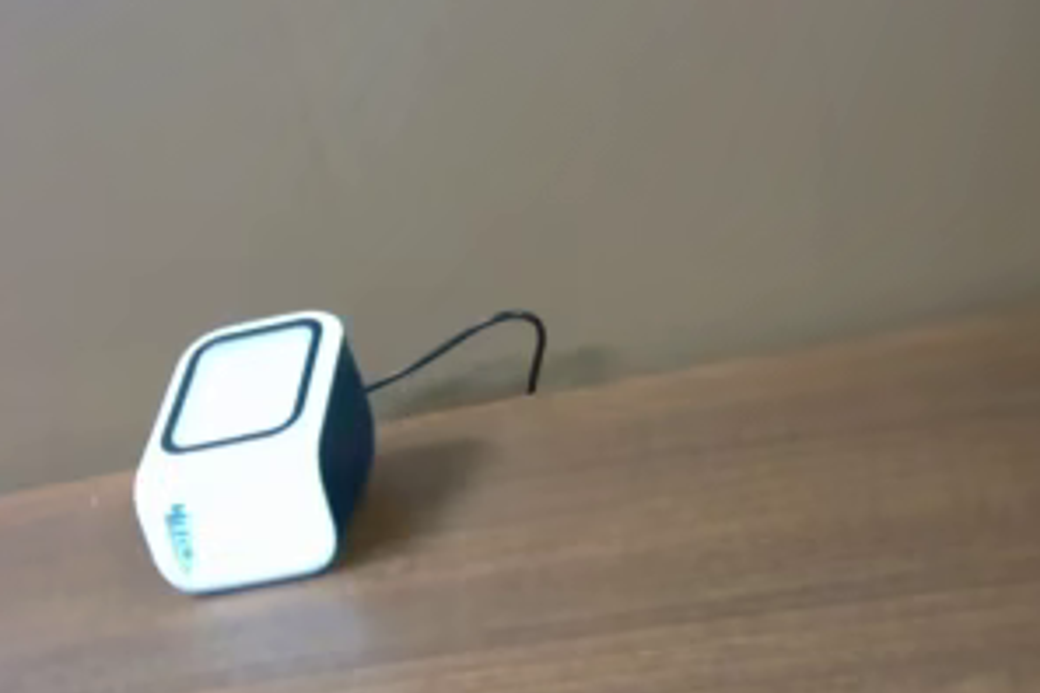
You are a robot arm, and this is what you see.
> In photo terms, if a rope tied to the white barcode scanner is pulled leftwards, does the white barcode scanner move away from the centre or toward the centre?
Away from the centre
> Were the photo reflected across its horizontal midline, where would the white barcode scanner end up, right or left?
Left
